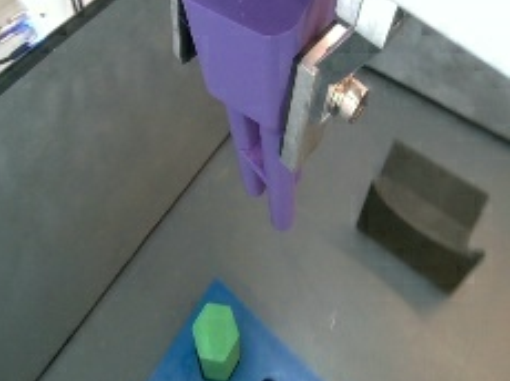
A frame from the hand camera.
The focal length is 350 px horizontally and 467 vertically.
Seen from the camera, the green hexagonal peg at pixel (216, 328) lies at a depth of 30 centimeters.
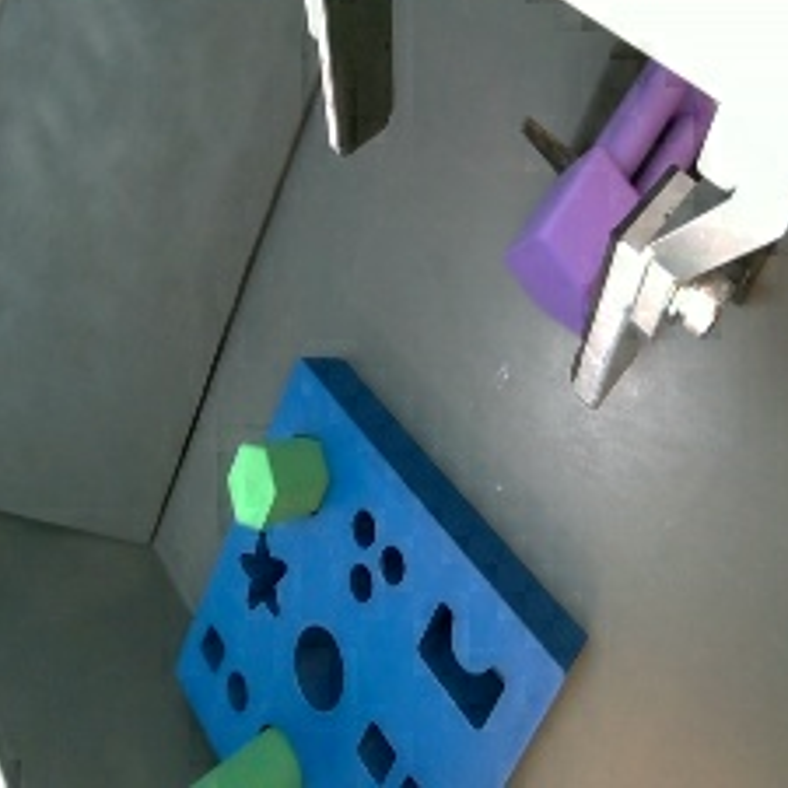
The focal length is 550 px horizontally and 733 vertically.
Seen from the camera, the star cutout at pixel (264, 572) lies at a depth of 41 centimeters.
